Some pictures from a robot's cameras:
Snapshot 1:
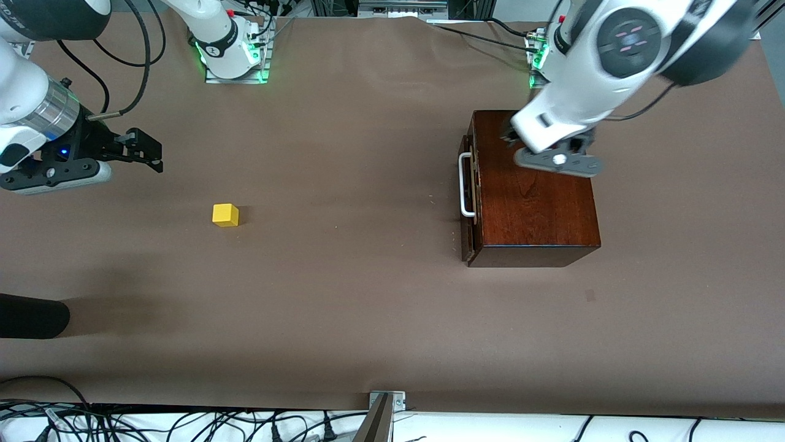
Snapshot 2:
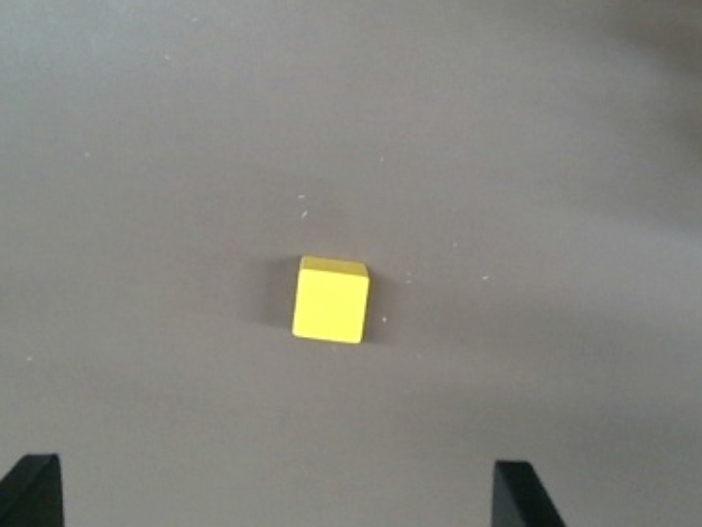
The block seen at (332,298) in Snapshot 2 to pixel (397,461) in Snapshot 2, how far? 16.4 cm
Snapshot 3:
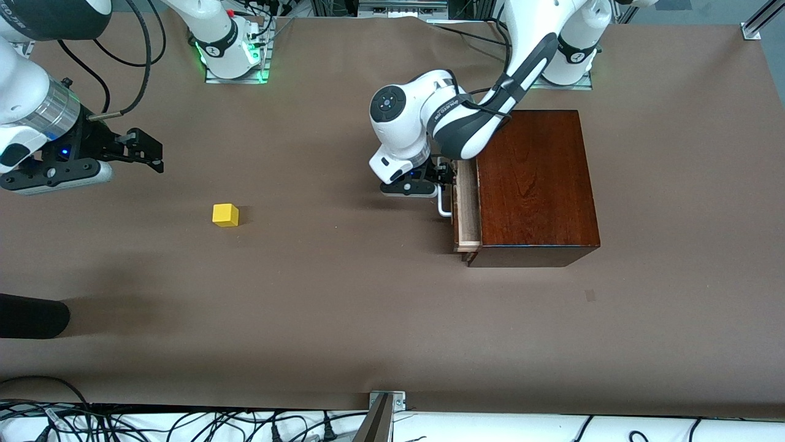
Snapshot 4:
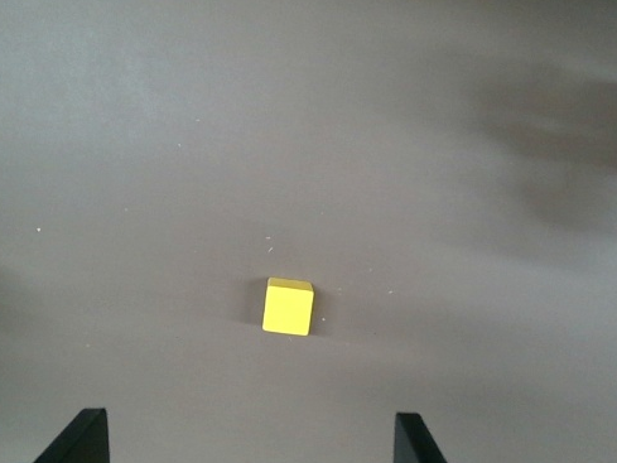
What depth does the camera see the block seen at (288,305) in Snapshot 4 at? 52.3 cm
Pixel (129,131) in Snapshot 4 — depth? 54.5 cm
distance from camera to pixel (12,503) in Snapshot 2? 13.0 cm
